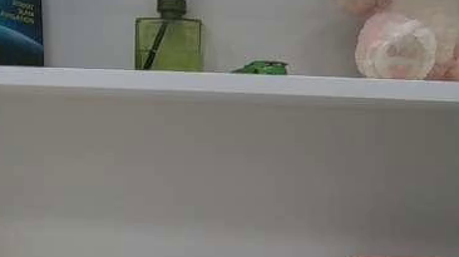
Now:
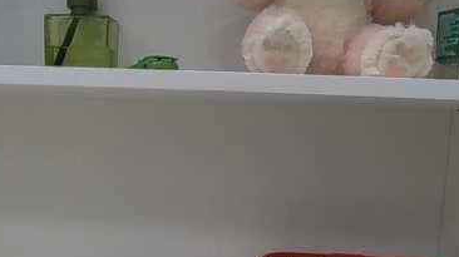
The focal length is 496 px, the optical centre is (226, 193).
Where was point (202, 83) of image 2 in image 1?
[331, 89]
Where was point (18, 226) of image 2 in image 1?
[98, 230]
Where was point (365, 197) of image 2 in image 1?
[452, 202]
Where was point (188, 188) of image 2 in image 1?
[273, 193]
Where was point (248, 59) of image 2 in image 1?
[369, 65]
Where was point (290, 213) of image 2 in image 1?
[375, 218]
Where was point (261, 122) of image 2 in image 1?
[348, 127]
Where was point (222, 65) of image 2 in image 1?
[310, 70]
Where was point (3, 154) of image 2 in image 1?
[84, 158]
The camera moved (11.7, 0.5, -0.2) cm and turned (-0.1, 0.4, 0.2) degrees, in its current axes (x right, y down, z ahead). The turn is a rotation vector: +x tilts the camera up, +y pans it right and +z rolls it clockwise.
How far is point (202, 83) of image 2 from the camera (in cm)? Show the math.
Match in image 1: (331, 89)
Lens distortion: small
With the camera's turn undone = (331, 89) rotated by (0.1, -0.4, -0.2) degrees = (327, 88)
Shift in x = 327 − 202 = 125 px
Pixels from centre = 327 − 226 = 101 px
Depth = (focal length × move right − pixels from centre × move ahead) / shift = (496 × 11.7 − 101 × (-0.2)) / 125 = (5803.2 − (-20.2)) / 125 = 5823.4 / 125 = 46.6 cm
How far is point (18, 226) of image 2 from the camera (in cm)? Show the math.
Match in image 1: (98, 230)
Lens distortion: small
With the camera's turn undone = (98, 230) rotated by (0.1, -0.4, -0.2) degrees = (94, 230)
Shift in x = 94 − 18 = 76 px
Pixels from centre = 94 − 226 = -132 px
Depth = (focal length × move right − pixels from centre × move ahead) / shift = (496 × 11.7 − (-132) × (-0.2)) / 76 = (5803.2 − 26.4) / 76 = 5776.8 / 76 = 76.0 cm
